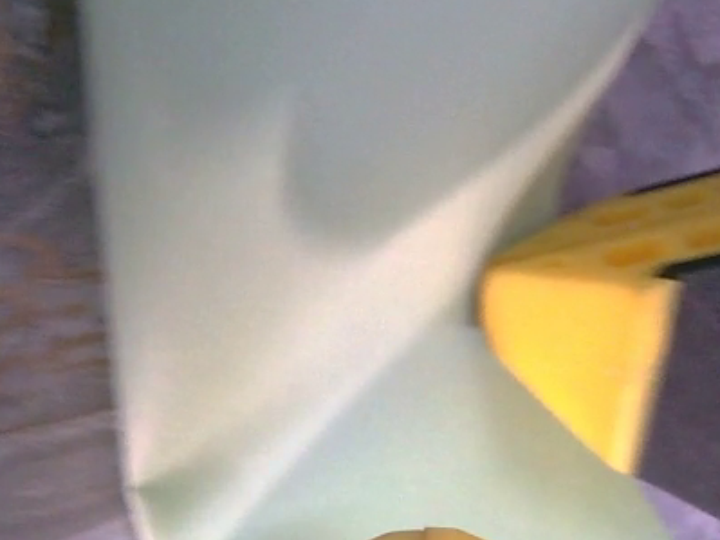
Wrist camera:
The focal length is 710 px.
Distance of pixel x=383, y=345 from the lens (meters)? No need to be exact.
Estimated at 0.12 m.
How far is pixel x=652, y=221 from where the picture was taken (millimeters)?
Roughly 125 mm.
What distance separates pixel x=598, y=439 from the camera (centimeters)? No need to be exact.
Around 11 cm.
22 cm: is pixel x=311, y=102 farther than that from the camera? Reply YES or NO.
NO
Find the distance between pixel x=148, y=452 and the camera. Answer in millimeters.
It's roughly 98 mm from the lens.
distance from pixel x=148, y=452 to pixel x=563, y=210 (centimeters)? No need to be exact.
Just about 10 cm.
